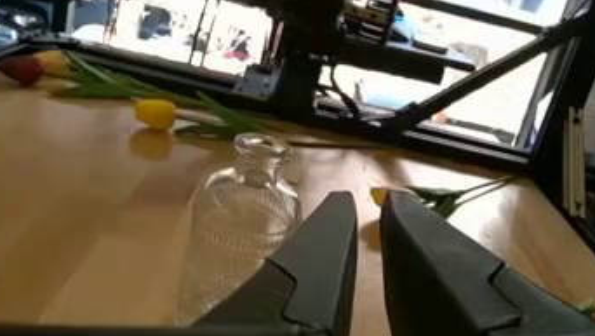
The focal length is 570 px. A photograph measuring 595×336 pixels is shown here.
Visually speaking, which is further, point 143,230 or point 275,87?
point 275,87

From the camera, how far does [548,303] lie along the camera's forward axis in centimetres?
6.5

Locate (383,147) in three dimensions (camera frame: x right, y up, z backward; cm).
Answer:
(11.8, 2.9, -76.5)

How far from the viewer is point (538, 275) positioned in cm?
53.6

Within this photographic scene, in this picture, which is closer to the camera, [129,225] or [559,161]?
[129,225]

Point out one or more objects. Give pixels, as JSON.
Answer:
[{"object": "clear vase", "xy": [239, 218]}]

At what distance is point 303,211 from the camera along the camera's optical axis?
54.6cm

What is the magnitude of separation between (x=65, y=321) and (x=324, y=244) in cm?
31.0

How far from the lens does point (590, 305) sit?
49.6cm

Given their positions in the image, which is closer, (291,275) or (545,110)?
(291,275)

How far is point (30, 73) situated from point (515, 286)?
2.300ft

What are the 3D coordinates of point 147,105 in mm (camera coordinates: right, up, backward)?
(-166, 70, -624)

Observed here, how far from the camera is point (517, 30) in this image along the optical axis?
11.203 feet

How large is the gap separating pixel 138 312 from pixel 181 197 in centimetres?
15.8

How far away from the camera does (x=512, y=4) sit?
11.053 ft

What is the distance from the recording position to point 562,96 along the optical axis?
74.9 centimetres

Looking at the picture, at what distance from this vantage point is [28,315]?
0.343 meters

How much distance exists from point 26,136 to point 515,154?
0.636 meters
